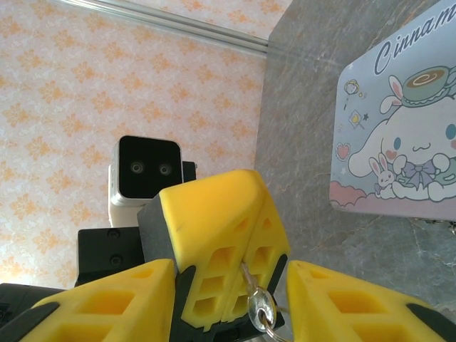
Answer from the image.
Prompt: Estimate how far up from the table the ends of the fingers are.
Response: ~19.0 cm

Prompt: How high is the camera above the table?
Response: ~21.7 cm

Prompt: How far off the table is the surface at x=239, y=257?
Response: ~18.6 cm

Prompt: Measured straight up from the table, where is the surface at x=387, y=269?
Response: ~0.0 cm

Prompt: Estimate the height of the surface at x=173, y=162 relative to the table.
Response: ~21.2 cm

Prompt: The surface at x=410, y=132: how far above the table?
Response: ~7.5 cm

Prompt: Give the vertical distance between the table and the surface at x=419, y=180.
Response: ~7.5 cm

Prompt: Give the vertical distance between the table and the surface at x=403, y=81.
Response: ~7.6 cm

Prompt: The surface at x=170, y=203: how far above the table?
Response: ~21.3 cm

